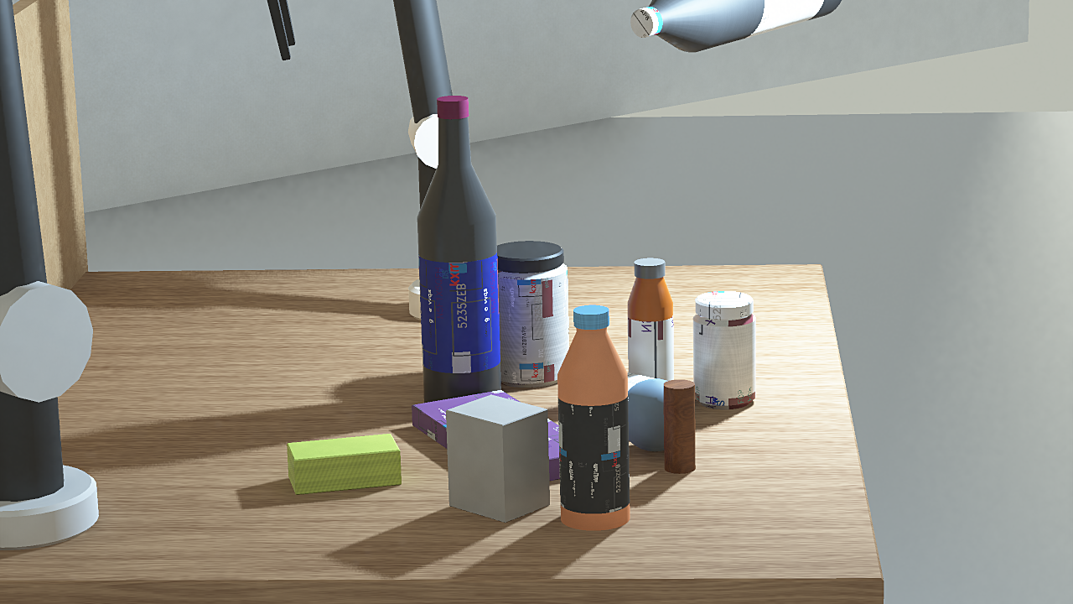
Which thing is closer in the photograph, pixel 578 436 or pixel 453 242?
pixel 578 436

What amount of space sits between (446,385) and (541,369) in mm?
115

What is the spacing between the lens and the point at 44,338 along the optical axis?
7.141ft

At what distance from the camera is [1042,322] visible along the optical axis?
4968 millimetres

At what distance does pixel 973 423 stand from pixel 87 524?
2434 mm

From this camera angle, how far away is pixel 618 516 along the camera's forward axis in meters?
2.215

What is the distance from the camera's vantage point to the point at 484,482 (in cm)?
224.1

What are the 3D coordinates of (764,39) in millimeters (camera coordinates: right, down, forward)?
(627, -724, 7220)

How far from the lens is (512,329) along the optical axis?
258.5cm

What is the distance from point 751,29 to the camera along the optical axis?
2.806m

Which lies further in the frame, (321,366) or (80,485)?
(321,366)

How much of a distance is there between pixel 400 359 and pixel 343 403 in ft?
0.508

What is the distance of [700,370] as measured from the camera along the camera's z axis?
8.257 feet

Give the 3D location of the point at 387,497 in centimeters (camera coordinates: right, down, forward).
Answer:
(-13.1, 17.2, 230.5)

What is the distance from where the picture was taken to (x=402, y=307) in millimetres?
2903

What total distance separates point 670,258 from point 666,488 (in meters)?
3.204

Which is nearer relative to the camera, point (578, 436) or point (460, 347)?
point (578, 436)

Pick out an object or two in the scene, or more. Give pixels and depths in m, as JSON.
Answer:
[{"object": "bottle", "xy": [593, 427], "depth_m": 2.187}, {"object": "box", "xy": [498, 458], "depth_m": 2.222}]
